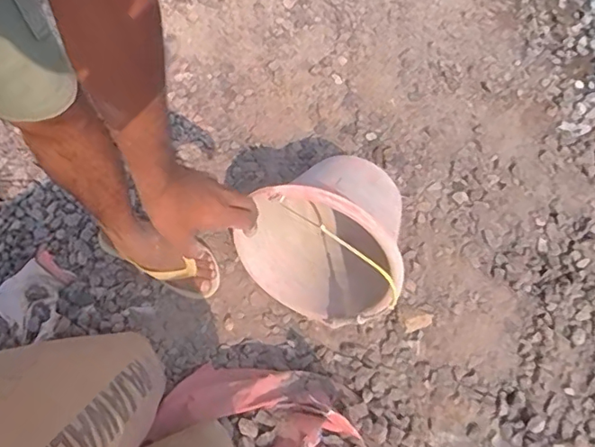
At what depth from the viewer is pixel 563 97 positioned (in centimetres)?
133.3

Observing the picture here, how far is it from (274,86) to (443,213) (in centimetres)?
49.0

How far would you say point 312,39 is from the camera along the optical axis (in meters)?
1.329

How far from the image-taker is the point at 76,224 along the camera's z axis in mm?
1022

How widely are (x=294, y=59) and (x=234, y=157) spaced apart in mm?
340

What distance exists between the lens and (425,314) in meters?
1.032

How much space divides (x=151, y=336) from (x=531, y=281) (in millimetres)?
743

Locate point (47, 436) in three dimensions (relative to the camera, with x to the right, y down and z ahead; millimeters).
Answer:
(-213, 182, 440)

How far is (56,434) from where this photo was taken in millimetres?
451

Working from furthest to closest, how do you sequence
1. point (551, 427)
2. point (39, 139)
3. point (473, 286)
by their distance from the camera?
point (473, 286) > point (551, 427) > point (39, 139)

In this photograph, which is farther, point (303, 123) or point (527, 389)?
point (303, 123)

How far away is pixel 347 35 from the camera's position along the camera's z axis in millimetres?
1350

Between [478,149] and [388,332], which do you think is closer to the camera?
[388,332]

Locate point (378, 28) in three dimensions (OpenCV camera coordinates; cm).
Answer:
(20.4, -49.5, 137.1)

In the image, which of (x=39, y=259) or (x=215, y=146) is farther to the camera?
(x=215, y=146)

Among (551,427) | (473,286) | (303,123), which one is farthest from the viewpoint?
(303,123)

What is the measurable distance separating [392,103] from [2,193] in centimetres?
88.5

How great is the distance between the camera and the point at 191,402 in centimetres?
81.1

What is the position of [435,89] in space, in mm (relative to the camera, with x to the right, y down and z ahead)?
(327, -320, 1302)

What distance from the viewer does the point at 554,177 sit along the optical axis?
1.229m

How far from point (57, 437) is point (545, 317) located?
91.9cm

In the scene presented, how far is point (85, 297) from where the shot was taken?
3.133 ft

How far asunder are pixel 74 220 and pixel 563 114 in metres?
1.135
